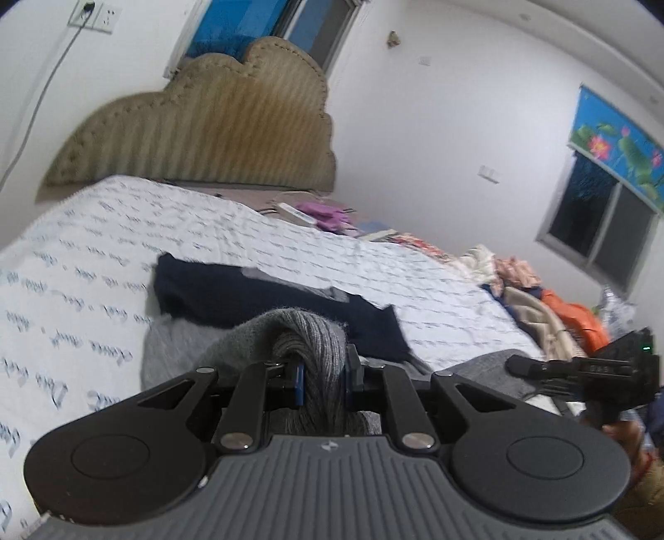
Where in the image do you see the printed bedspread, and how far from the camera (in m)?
(104, 249), 0.403 m

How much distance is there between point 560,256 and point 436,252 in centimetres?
132.5

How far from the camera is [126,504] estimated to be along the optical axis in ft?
0.126

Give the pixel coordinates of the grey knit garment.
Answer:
[291,332]

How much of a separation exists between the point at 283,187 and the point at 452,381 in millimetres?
1889

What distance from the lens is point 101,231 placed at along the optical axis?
44.1cm

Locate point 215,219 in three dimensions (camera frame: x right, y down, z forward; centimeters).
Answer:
(-26.9, -16.0, 73.3)

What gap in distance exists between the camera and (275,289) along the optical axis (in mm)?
482

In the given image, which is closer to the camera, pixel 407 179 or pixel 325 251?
pixel 325 251

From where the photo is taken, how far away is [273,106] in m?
1.356

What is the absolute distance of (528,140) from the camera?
6.294ft

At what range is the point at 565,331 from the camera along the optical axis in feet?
2.748

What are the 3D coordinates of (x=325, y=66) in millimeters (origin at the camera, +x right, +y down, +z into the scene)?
(10, -1398, 1659)

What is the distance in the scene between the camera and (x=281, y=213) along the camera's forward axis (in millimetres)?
1234

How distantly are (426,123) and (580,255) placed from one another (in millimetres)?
1714

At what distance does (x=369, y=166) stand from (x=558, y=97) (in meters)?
1.825

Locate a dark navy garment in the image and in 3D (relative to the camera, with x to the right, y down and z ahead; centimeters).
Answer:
(233, 299), at (-12.4, 2.0, 41.4)

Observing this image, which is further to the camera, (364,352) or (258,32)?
(258,32)

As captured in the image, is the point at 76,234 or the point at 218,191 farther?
the point at 218,191

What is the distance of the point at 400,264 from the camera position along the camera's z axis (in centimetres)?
105.6
